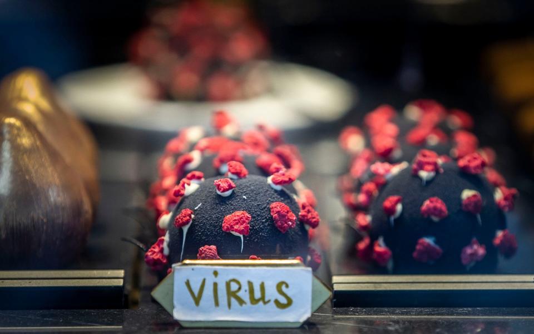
1. I'd like the real length of the white plate, please. (Unit: mm)
218 mm
2. Along the viewing direction, how far away is the white plate (mm)?
817 mm
3. What's the overall length of the white icing drip at pixel <184, 234> (mm)?
21 mm
